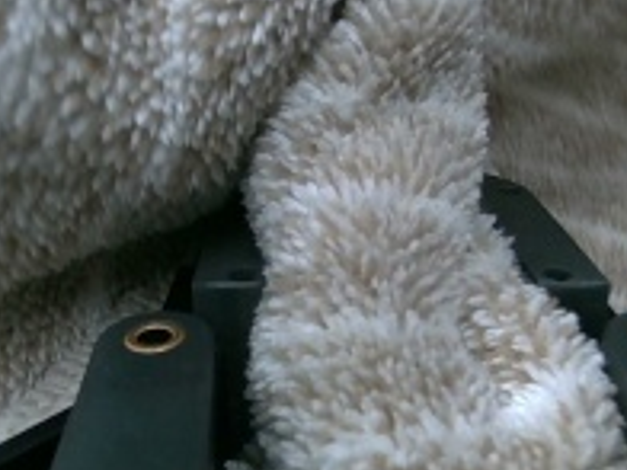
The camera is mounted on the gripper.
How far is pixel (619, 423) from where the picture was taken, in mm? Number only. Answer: 67
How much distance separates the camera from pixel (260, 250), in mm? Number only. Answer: 83
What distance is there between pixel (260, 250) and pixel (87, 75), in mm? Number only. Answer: 27
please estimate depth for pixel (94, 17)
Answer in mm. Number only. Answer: 73
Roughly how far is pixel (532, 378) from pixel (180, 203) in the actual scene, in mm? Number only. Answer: 46
